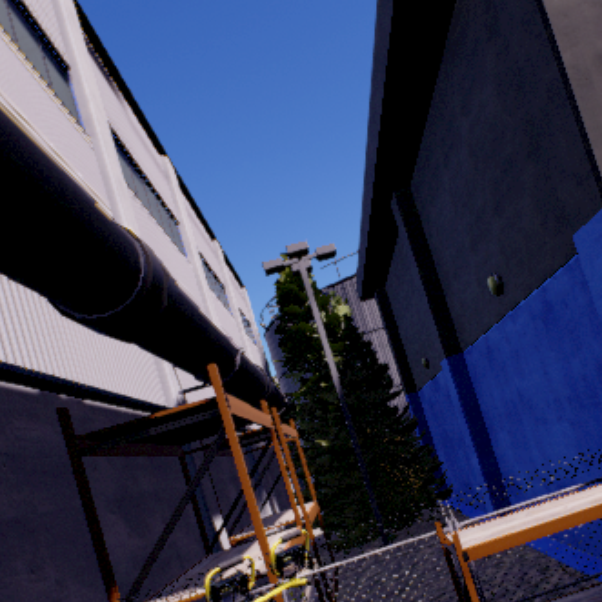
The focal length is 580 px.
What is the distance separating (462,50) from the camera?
10834mm

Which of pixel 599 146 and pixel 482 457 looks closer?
pixel 599 146

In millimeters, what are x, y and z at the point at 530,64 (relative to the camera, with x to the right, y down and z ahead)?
(2830, -2799, 7374)

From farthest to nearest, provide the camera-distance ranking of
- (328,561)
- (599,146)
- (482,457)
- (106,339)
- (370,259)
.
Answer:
1. (370,259)
2. (328,561)
3. (482,457)
4. (106,339)
5. (599,146)

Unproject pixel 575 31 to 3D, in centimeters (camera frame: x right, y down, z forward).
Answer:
(311, -294, 677)

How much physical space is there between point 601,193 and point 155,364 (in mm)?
8923

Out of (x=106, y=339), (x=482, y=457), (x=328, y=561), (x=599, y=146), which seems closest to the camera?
(x=599, y=146)

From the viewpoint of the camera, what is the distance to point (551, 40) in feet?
22.3

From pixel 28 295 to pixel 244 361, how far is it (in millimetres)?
6114

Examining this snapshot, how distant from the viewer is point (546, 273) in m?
9.27

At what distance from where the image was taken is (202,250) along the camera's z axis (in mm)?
25567

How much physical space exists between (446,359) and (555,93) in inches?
390

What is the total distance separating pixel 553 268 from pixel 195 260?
14.4m

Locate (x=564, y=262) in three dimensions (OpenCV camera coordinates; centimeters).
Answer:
(400, -56, 854)

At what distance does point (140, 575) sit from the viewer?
21.8ft

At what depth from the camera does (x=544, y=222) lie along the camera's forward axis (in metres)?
8.96

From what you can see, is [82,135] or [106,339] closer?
[106,339]

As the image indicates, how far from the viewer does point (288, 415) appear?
78.5ft

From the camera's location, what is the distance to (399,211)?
56.3 ft

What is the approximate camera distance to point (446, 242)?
1483 centimetres

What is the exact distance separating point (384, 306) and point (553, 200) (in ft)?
59.6

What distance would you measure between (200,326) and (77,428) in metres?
2.54

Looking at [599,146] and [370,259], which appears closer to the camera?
[599,146]
